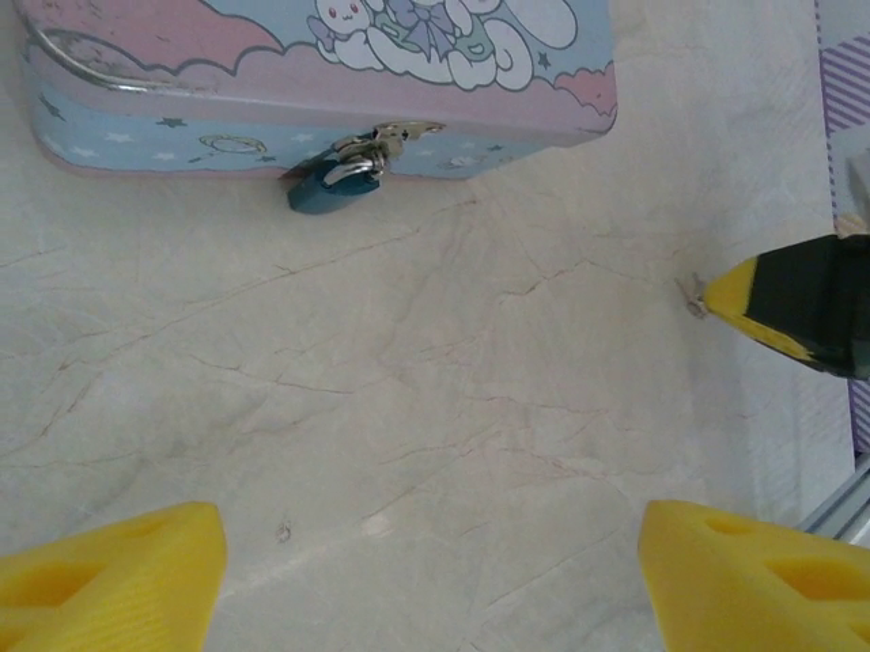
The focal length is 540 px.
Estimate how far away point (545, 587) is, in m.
0.27
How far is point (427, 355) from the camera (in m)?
0.23
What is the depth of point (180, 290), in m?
0.17
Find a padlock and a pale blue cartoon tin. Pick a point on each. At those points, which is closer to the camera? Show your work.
Padlock: pixel (331, 186), depth ≈ 17.7 cm
Pale blue cartoon tin: pixel (326, 68), depth ≈ 12.2 cm
Compare the depths: 12.2 < 17.7
Closer to the camera: pale blue cartoon tin
